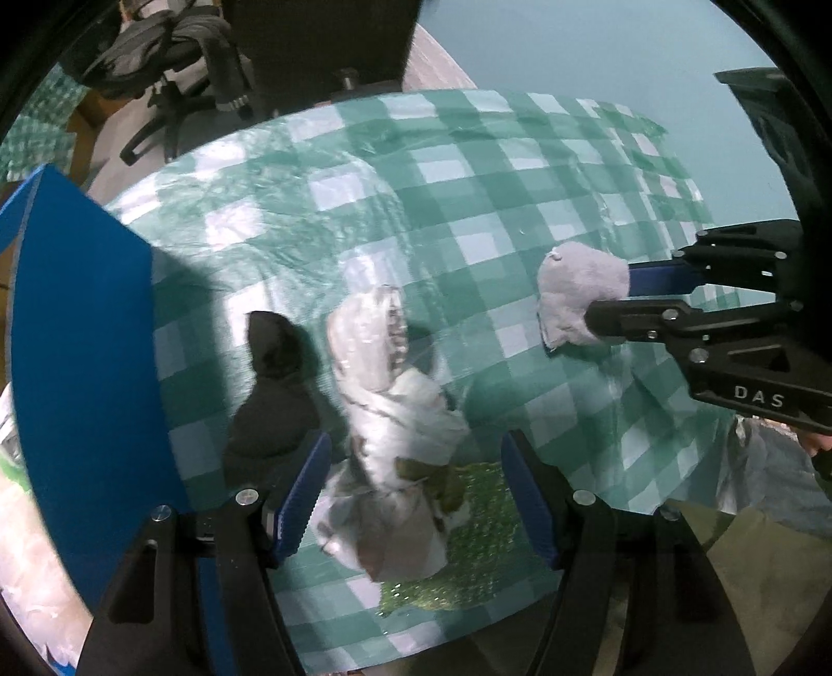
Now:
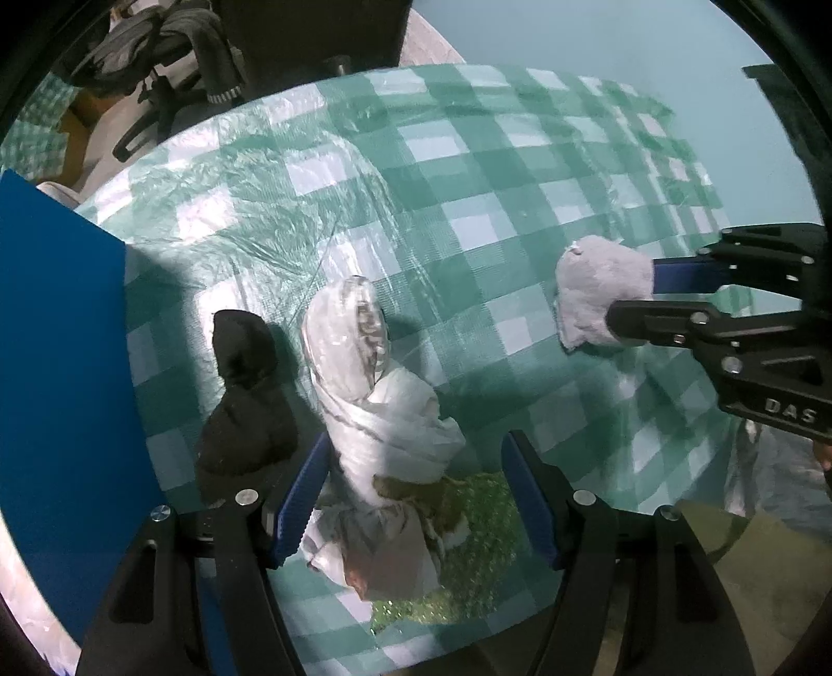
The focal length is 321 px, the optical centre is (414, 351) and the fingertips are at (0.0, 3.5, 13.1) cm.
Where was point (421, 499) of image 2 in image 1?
[429, 483]
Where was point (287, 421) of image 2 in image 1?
[313, 412]
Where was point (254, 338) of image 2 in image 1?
[284, 337]
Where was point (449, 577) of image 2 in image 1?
[452, 561]
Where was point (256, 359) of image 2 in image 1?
[285, 356]
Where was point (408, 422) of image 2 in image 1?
[425, 411]
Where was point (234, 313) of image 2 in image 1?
[265, 314]
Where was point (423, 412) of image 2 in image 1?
[435, 403]
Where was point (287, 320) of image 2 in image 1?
[311, 323]
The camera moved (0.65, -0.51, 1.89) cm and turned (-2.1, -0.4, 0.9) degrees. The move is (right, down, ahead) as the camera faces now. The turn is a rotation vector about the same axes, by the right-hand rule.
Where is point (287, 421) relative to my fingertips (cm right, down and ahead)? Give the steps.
Match in image 1: (313, 412)
Lens distortion: too large to triangulate
Depth by eye ≈ 11.4 cm
Right of the camera ≈ -4.9 cm
Down from the camera ≈ 2.7 cm
Offset = (right, down, depth) − fingertips = (-4.9, 2.7, 11.4) − (0.0, 3.5, 13.1) = (-4.9, -0.8, -1.7) cm
Is that point where the fingertips would close? maybe
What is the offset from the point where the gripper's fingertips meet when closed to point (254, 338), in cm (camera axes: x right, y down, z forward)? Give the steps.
Match in image 1: (284, 337)
Lens distortion: too large to triangulate
Depth by eye ≈ 11.4 cm
Right of the camera ≈ -6.3 cm
Down from the camera ≈ -0.5 cm
Offset = (right, down, depth) − fingertips = (-6.3, -0.5, 11.4) − (0.0, 3.5, 13.1) = (-6.3, -4.0, -1.7) cm
Is that point where the fingertips would close? no
